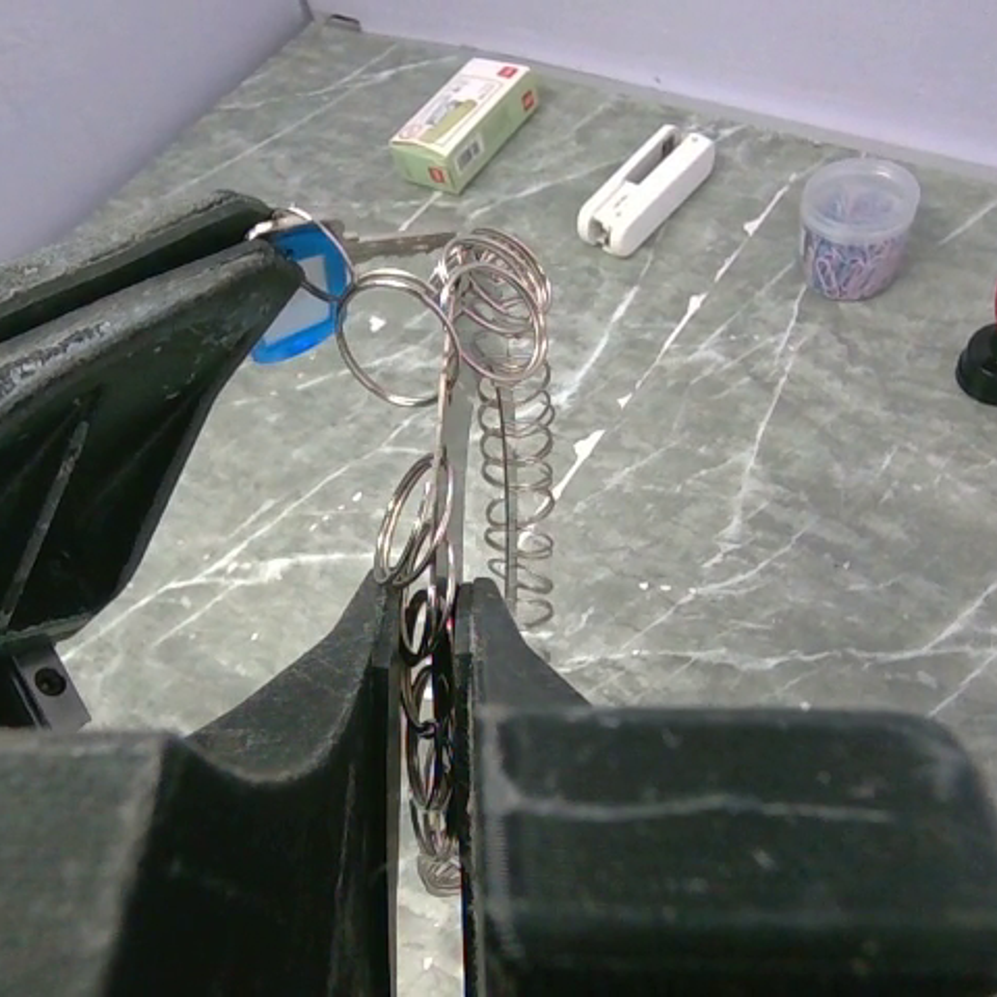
Input: If you were aiming the camera, would you swing it left or right to put the white clip dead centre?
Output: right
Input: Which half of the photo, left or right, would you crop off to get rid of the white clip?
Output: right
